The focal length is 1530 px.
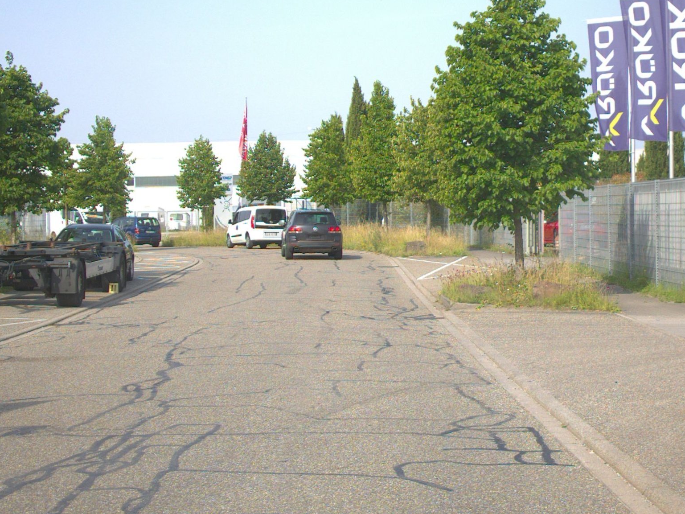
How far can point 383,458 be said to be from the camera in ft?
33.4

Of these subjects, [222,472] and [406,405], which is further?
[406,405]

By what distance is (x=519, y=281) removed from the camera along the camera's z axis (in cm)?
2679

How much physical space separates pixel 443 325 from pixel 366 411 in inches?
397

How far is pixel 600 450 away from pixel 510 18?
1753cm

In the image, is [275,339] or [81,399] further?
[275,339]

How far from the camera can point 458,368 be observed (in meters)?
16.5

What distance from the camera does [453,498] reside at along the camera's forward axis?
344 inches

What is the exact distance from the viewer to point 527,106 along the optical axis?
26.0m

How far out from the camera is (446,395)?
45.9 feet

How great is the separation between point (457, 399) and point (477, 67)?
14.1m

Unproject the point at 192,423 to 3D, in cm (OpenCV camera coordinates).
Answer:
(-117, 129, 1193)

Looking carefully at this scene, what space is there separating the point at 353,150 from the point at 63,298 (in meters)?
38.7

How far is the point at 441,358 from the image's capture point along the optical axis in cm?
1772

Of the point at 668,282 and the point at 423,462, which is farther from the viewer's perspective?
the point at 668,282

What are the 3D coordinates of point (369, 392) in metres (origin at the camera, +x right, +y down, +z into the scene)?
(0.25, 1.25, 14.18)

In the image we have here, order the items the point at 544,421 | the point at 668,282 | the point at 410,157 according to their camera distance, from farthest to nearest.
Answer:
the point at 410,157 > the point at 668,282 > the point at 544,421

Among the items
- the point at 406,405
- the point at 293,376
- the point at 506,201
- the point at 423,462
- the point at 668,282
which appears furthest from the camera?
the point at 668,282

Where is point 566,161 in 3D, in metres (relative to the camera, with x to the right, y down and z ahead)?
(3.89, -1.64, 26.47)

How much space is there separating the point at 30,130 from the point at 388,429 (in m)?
28.3

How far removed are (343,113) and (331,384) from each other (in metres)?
54.3

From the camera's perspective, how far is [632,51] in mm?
34930

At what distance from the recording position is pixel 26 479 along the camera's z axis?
31.0 ft
